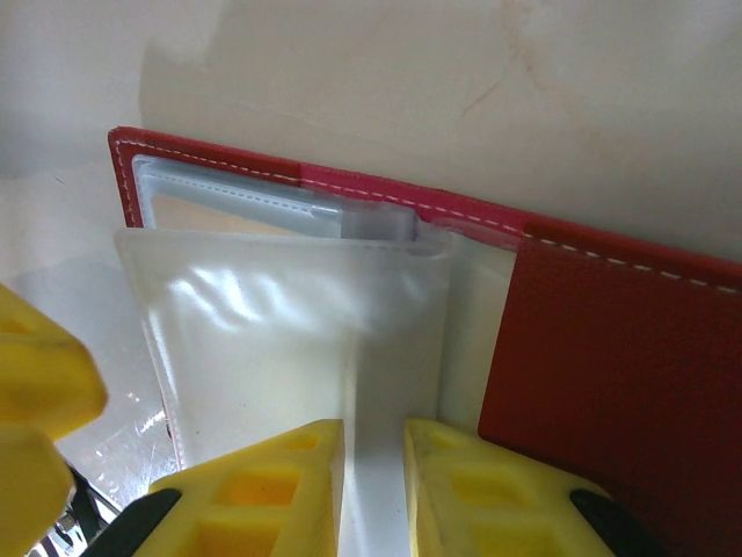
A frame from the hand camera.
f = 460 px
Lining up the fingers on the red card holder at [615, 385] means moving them 4 centimeters to the right and 3 centimeters up.
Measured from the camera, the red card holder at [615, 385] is 7 centimeters away.
